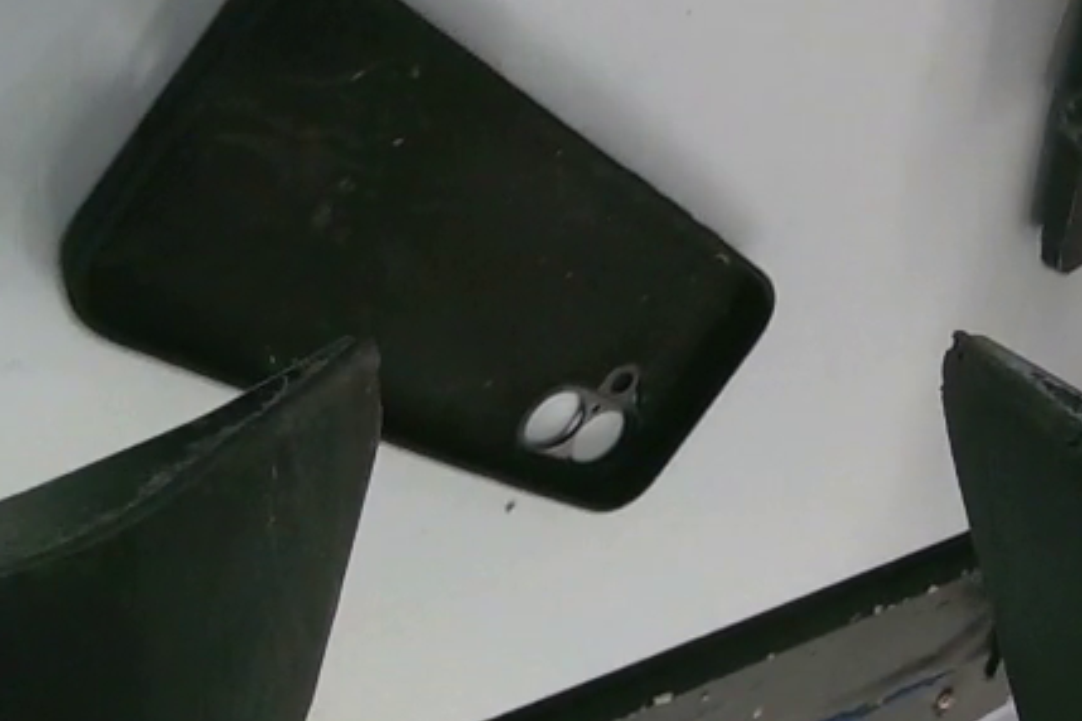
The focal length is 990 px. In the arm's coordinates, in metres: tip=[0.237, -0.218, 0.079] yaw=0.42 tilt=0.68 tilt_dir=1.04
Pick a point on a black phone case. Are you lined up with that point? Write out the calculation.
Black phone case: pixel (336, 177)
Where the gripper would land if lowered vertically: (475, 194)
Error right in the picture ≈ -0.026 m
Error up in the picture ≈ 0.011 m
Picture right, in the arm's axes = (cos(yaw), sin(yaw)) = (cos(0.42), sin(0.42)) = (0.913, 0.408)
Picture up, in the arm's axes = (-sin(yaw), cos(yaw)) = (-0.408, 0.913)
Move = error right · picture right + error up · picture up = -0.026 · (0.913, 0.408) + 0.011 · (-0.408, 0.913) = (-0.028, -0.001) m
New position = tip + move = (0.237, -0.218) + (-0.028, -0.001) = (0.209, -0.219) m
Distance to move = √((-0.028)² + (-0.001)²) = 0.028 m
Lined up (within 0.02 m)? 0.028 ≥ 0.02, so no
